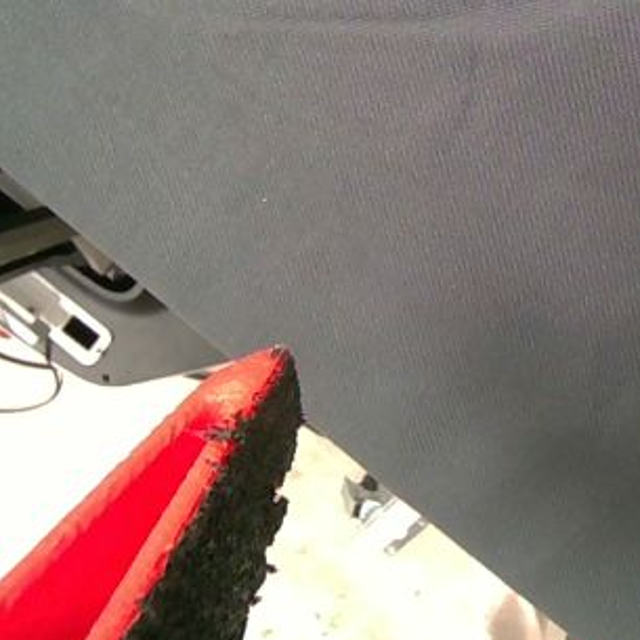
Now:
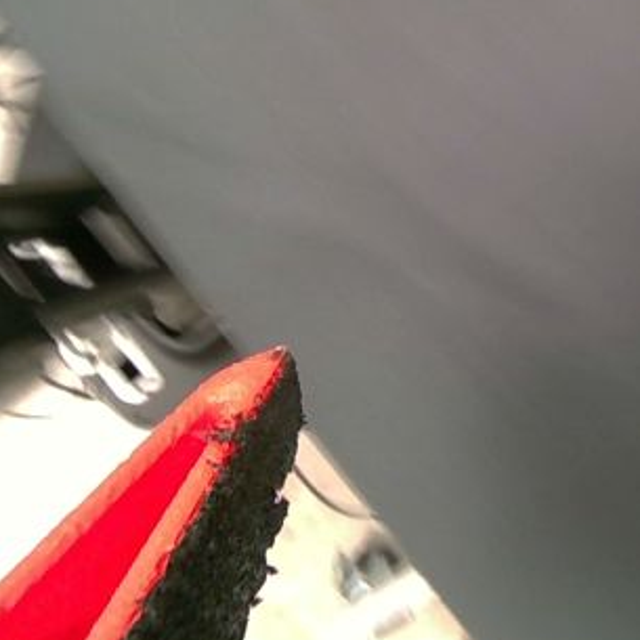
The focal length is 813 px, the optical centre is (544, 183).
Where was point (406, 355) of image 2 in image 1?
[128, 76]
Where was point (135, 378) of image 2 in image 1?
[89, 339]
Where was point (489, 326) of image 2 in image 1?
[205, 17]
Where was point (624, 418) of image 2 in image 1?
[371, 90]
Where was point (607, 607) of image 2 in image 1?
[411, 318]
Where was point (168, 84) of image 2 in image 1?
out of view
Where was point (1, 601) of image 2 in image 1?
on the gripper
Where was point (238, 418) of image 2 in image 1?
on the gripper
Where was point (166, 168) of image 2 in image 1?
out of view
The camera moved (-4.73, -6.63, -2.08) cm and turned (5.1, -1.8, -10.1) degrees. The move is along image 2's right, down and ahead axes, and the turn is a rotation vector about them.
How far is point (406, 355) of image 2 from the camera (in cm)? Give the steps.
In image 1: (128, 76)
Lens distortion: small
Without the rotation = (128, 76) rotated by (-5.1, 1.8, 10.1) degrees = (182, 83)
Disparity in y = 83 - 355 = -272 px
Pixels from centre = 83 - 183 = -100 px
Depth = (focal length · move down - pixels from centre · move ahead) / disparity = (813 · (-6.63) - (-100) · (-2.08)) / (-272) = (-5390.19 - 208) / (-272) = -5598.19 / (-272) = 20.6 cm
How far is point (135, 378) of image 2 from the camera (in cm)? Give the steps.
In image 1: (89, 339)
Lens distortion: too large to triangulate
Depth ≈ 97.4 cm
